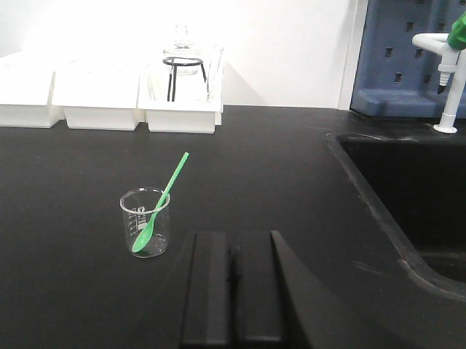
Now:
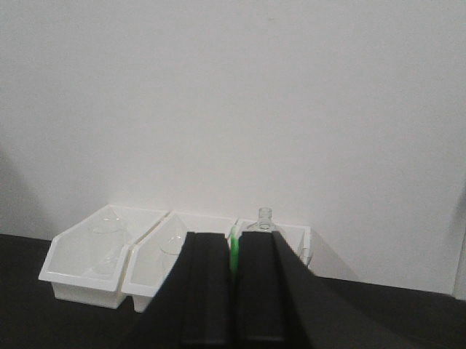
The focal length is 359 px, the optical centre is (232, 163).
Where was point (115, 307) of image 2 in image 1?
[48, 126]
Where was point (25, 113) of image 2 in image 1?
out of view
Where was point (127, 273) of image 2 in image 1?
[56, 89]
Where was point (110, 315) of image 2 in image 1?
[44, 134]
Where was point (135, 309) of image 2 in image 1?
[69, 126]
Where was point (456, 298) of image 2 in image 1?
[340, 109]
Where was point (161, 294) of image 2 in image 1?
on the gripper
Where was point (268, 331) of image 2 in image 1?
on the gripper
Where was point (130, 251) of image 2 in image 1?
[55, 71]
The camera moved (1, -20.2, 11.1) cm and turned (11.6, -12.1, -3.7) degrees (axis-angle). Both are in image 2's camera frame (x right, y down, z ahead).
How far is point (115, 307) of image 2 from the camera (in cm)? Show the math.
In image 1: (48, 126)
Lens distortion: small
Corrected for the turn = (48, 126) rotated by (-11.6, 12.1, 3.7) degrees = (136, 191)
Parallax in y = 191 - 307 = -116 px
Pixels from centre = 191 - 163 = 28 px
Depth = (focal length * move down - pixels from centre * move ahead) / parallax = (359 * (-20.2) - 28 * 11.1) / (-116) = (-7251.8 - 310.8) / (-116) = -7562.6 / (-116) = 65.2 cm
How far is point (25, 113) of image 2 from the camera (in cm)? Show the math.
In image 1: out of view, so can't triangulate
Estimated depth ≈ 84.5 cm
